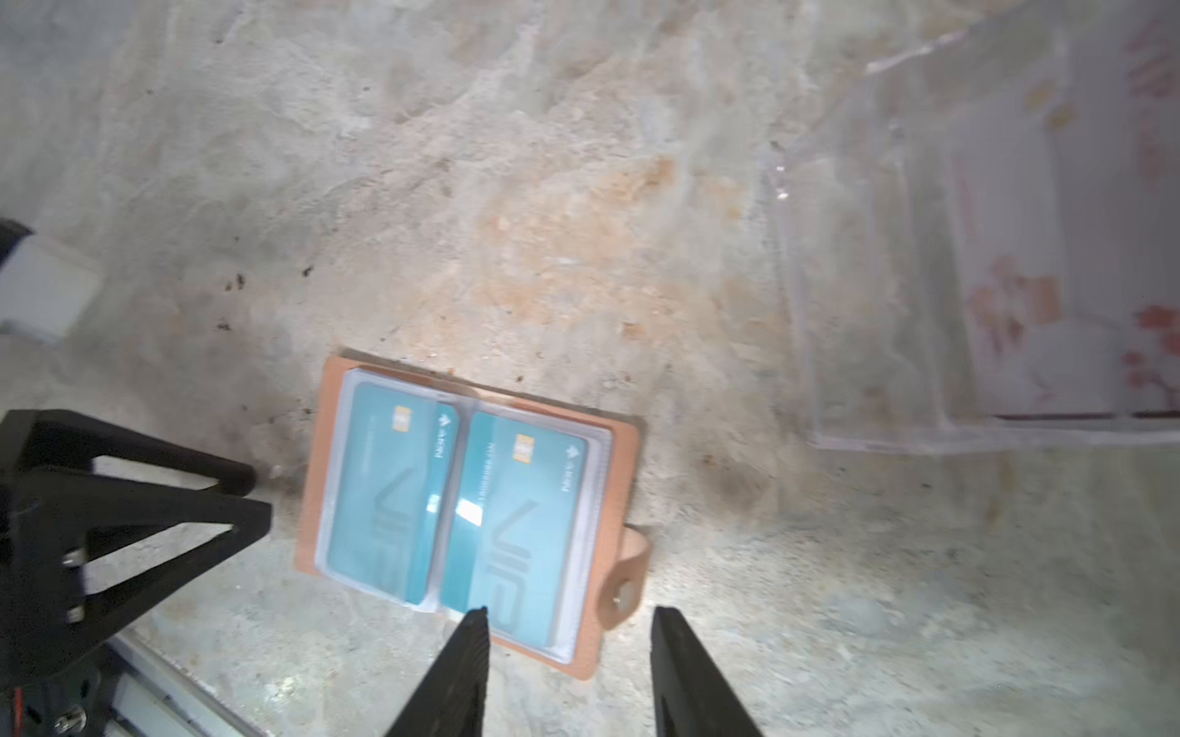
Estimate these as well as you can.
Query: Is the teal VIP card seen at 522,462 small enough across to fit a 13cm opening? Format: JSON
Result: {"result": true}
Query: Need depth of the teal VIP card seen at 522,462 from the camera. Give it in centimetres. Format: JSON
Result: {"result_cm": 18.3}
